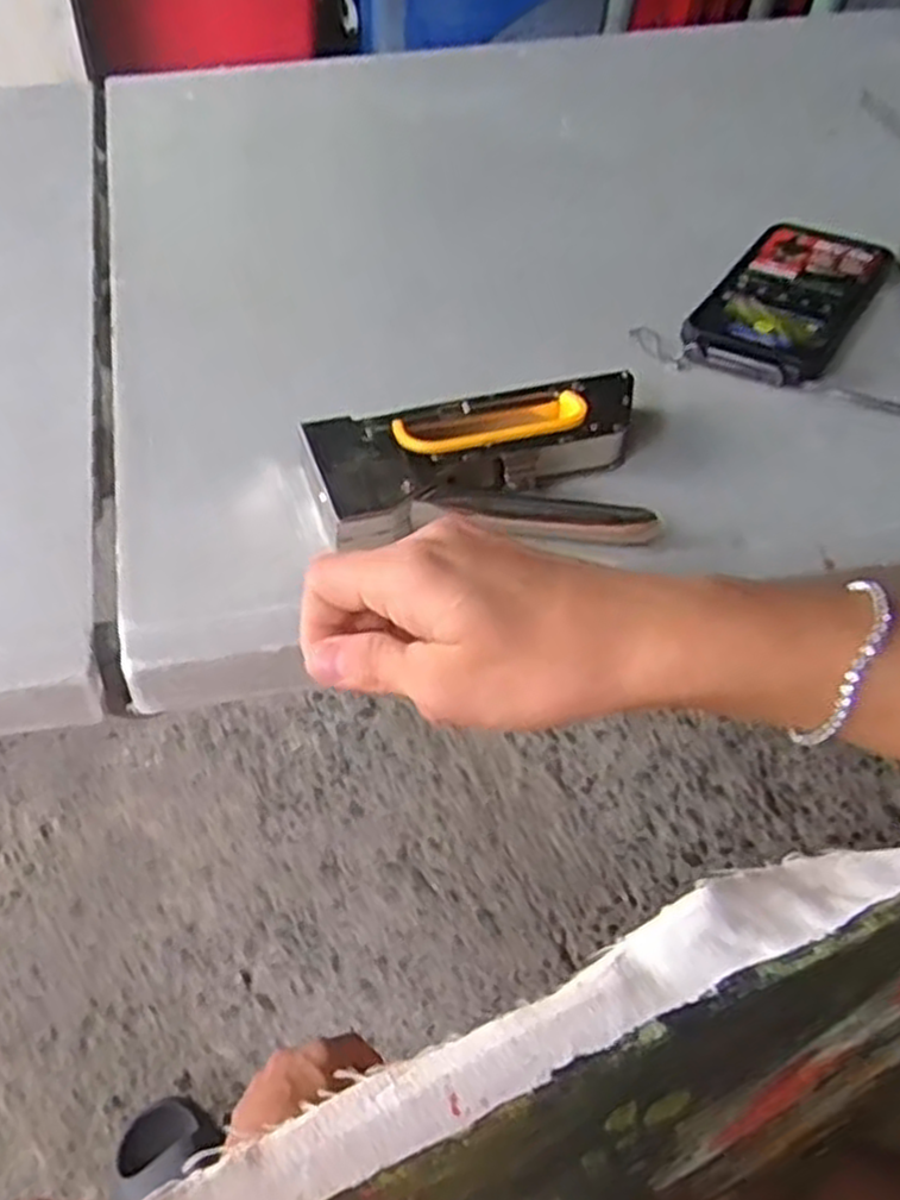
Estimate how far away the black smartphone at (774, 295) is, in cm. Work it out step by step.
Opposite edges: (686, 354), (893, 256)
True size across the line of sight ≈ 13.5 cm
Apparent size = √((893 − 686)² + (354 − 256)²) = 229 px
Focal length ≈ 920 px
Distance from the camera = focal length × true size ÷ apparent size = 920 × 13.5 ÷ 229 = 54.2 cm
